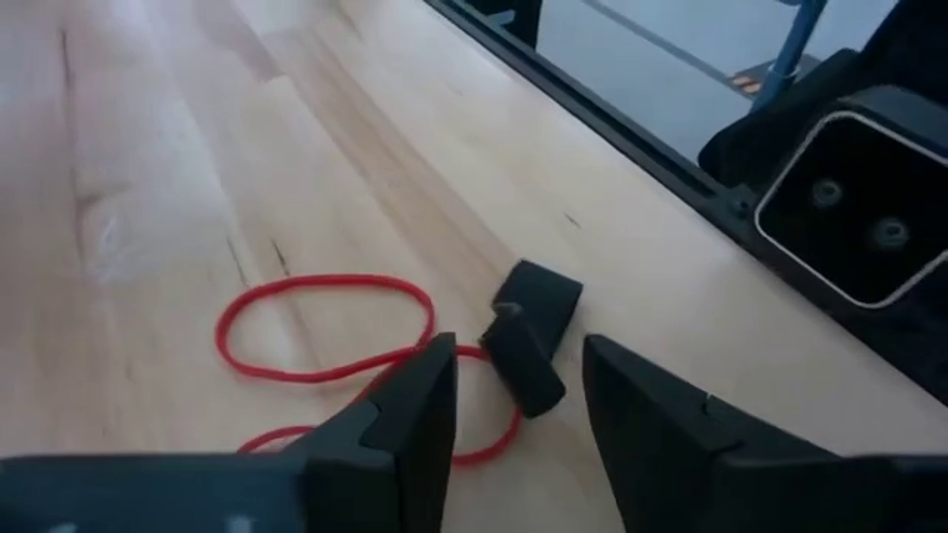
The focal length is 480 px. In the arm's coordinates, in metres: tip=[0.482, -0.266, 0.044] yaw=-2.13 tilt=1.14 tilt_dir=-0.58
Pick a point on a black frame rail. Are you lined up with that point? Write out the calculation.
Black frame rail: pixel (652, 148)
Spot straight below the gripper: (522, 354)
Error right in the image ≈ 0.060 m
Error up in the image ≈ 0.108 m
Image right, in the arm's axes = (cos(yaw), sin(yaw)) = (cos(-2.13), sin(-2.13)) = (-0.531, -0.848)
Image up, in the arm's axes = (-sin(yaw), cos(yaw)) = (0.848, -0.531)
Move = error right · image right + error up · image up = 0.060 · (-0.531, -0.848) + 0.108 · (0.848, -0.531) = (0.060, -0.108) m
Goal = tip + move = (0.482, -0.266) + (0.060, -0.108) = (0.542, -0.374) m
Distance to move = √(0.060² + (-0.108)²) = 0.124 m
Lined up (within 0.02 m)? 0.124 ≥ 0.02, so no
